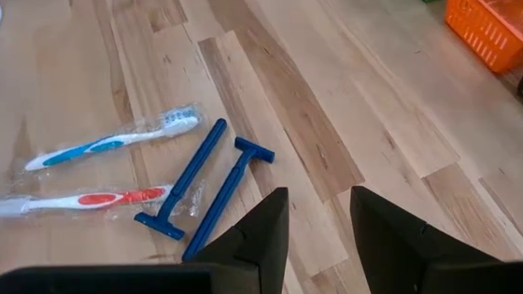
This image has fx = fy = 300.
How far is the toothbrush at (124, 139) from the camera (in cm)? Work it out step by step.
Actual size ≈ 15.7 cm
Opposite edges: (38, 169), (197, 114)
Size in pixels = √((197 − 38)² + (169 − 114)²) = 168 px
Distance = focal length × actual size ÷ size in pixels = 300 × 15.7 ÷ 168 = 28.0 cm
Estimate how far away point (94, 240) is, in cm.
25.0
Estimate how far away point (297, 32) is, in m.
0.352
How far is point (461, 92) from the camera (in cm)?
30.4
